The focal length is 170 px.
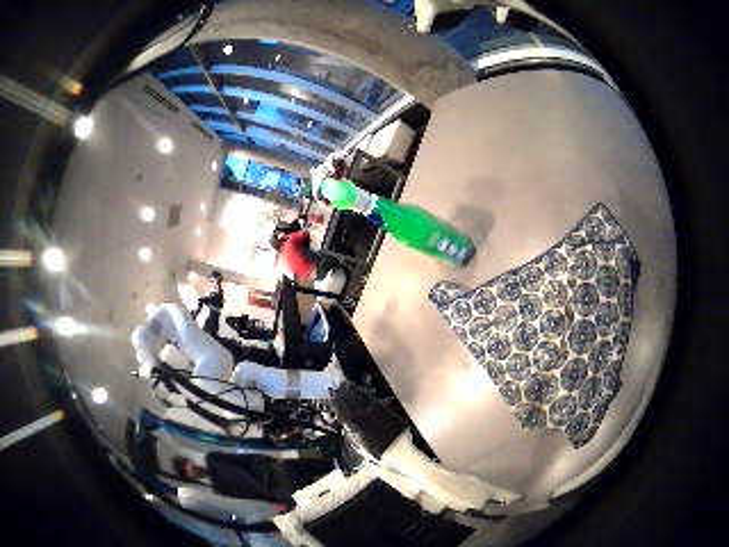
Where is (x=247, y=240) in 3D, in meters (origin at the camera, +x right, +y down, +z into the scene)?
(-4.052, -1.058, 5.400)

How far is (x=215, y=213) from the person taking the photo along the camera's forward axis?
4719 millimetres

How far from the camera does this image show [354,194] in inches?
8.02

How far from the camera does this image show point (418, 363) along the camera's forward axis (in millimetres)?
343

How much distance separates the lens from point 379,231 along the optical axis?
154.1cm

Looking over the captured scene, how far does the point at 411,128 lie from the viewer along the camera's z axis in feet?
4.81

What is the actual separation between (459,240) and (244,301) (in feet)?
22.85

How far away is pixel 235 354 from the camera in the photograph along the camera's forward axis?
0.85 m

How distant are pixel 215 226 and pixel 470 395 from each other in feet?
23.69

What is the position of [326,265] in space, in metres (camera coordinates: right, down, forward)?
(-0.439, -0.060, 2.158)

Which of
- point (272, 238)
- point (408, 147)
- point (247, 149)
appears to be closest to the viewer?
point (408, 147)

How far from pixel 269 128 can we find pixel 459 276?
546.7 cm

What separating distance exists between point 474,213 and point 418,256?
17.1cm

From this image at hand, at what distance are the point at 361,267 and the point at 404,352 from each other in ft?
5.33

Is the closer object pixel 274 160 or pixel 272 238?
pixel 272 238

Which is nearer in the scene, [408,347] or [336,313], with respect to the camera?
[408,347]

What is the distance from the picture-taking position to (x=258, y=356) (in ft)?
3.08

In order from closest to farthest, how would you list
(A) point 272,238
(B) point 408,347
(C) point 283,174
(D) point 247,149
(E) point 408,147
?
1. (B) point 408,347
2. (E) point 408,147
3. (A) point 272,238
4. (D) point 247,149
5. (C) point 283,174

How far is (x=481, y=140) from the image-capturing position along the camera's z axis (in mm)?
293

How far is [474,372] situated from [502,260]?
0.20 metres

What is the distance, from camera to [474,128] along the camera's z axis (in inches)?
12.14

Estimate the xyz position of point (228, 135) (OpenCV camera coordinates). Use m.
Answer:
(-4.129, -4.194, 3.558)

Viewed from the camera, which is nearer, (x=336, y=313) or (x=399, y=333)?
(x=399, y=333)
